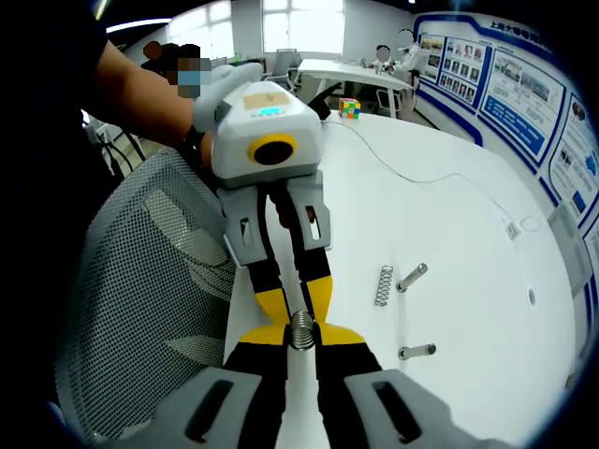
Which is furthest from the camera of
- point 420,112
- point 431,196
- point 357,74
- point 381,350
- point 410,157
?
point 420,112

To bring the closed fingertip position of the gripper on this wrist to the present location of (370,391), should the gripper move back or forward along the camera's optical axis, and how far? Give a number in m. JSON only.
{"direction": "back", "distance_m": 0.082}

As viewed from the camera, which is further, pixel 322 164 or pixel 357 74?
pixel 357 74

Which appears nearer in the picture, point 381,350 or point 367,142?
point 381,350

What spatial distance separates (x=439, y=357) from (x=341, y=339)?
0.204 meters

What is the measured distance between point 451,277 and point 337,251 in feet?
0.607

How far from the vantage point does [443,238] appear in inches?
10.74

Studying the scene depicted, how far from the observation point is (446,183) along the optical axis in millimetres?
362

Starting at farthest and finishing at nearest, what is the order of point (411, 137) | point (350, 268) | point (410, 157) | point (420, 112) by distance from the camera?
point (420, 112) > point (411, 137) > point (410, 157) > point (350, 268)

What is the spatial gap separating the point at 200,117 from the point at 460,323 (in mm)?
353

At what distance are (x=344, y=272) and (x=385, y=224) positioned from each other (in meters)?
0.106

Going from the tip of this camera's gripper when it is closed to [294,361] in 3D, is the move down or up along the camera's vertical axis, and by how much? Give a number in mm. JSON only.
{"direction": "down", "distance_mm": 75}

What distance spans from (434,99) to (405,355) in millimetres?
3902

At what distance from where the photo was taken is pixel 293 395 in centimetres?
15.3

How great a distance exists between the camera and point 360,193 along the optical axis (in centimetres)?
32.7

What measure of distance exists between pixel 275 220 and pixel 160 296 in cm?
18.8

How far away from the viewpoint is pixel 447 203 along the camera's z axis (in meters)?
0.323

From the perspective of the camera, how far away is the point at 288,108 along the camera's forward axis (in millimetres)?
90

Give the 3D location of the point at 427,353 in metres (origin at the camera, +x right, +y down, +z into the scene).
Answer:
(0.114, 0.111, 0.129)

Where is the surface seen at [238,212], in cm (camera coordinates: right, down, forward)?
(-4.7, -1.4, 13.8)

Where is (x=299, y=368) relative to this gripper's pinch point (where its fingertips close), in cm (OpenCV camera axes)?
(-0.7, 8.1, 4.7)

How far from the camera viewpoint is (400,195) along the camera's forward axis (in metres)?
0.327

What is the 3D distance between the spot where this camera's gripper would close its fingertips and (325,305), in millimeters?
20

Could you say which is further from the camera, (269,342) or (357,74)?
(357,74)

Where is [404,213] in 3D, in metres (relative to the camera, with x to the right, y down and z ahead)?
(0.171, -0.031, 0.301)

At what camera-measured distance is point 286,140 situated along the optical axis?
0.098m

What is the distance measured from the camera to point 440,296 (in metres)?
0.214
